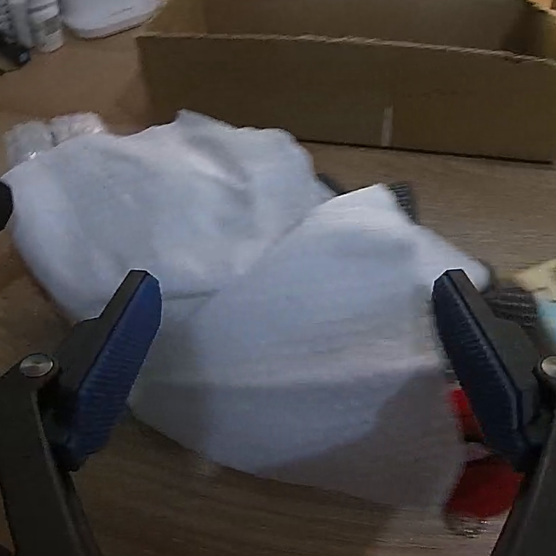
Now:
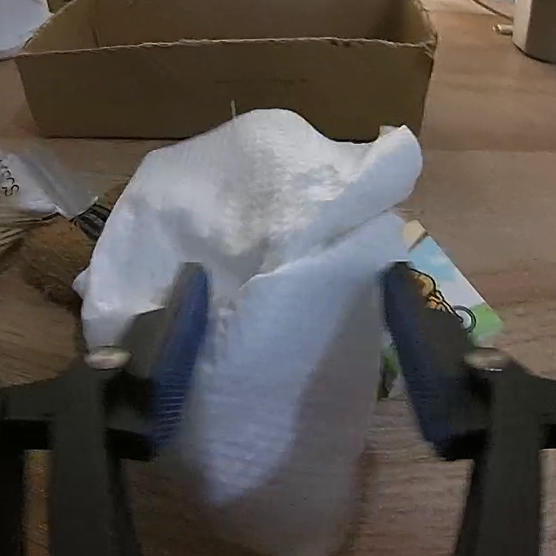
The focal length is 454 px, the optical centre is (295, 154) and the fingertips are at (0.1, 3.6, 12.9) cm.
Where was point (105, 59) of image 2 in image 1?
[239, 49]
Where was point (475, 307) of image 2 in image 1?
out of view
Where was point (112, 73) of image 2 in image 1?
[245, 63]
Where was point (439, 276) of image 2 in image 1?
out of view
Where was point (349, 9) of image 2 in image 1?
[485, 20]
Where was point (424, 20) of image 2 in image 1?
out of view
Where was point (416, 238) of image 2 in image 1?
out of view
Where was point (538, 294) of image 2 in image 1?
out of view
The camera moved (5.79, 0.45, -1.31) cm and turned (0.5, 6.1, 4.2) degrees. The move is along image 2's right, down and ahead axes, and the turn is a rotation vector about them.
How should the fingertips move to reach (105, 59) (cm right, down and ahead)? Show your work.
Match in image 1: (239, 49)
Lens distortion: too large to triangulate
Depth by eye ≈ 24.1 cm
Right of the camera ≈ -10.9 cm
Down from the camera ≈ -5.4 cm
Offset = (right, down, depth) - fingertips = (-10.9, -5.4, 24.1) - (0.1, 3.6, 12.9) = (-11.0, -9.0, 11.2) cm
If I closed now, would that point be between the fingertips? no
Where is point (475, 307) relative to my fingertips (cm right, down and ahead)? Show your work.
Match in image 1: out of view, so can't triangulate
Depth by eye ≈ 15.0 cm
Right of the camera ≈ 6.6 cm
Down from the camera ≈ 5.6 cm
Offset = (right, down, depth) - fingertips = (6.6, 5.6, 15.0) - (0.1, 3.6, 12.9) = (6.5, 2.0, 2.1) cm
If I closed now, would that point be between the fingertips? no
